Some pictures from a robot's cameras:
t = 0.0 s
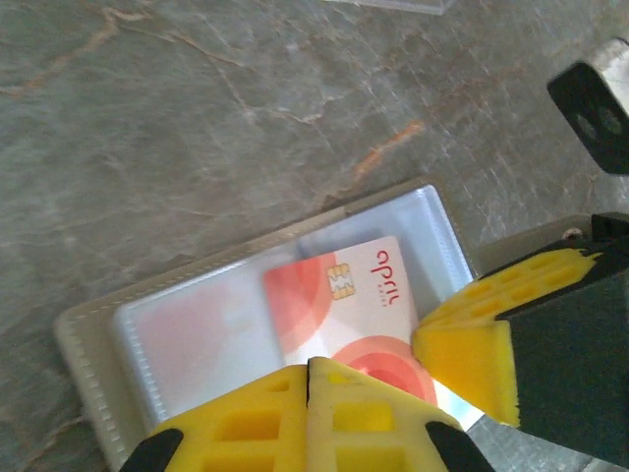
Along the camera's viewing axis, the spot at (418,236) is 166 mm out.
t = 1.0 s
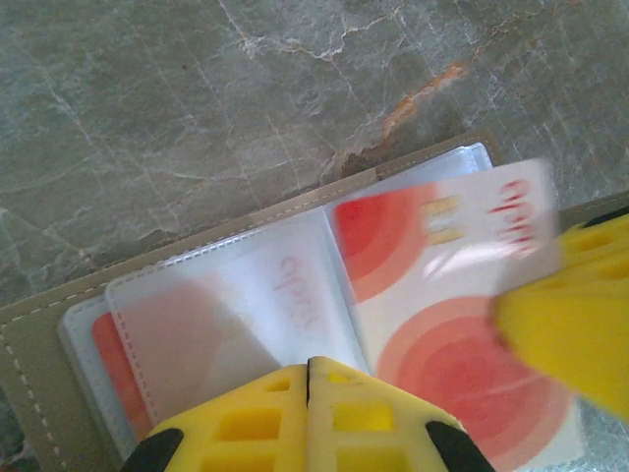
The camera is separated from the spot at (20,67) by 83 mm.
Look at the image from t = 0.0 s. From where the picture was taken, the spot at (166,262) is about 120 mm away.
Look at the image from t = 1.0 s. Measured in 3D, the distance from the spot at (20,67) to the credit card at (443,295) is 114 mm.
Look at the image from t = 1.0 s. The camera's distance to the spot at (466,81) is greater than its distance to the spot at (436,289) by 47 mm.
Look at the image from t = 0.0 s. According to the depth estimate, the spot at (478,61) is 223 mm from the camera.
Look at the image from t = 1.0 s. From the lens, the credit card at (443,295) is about 104 mm away.
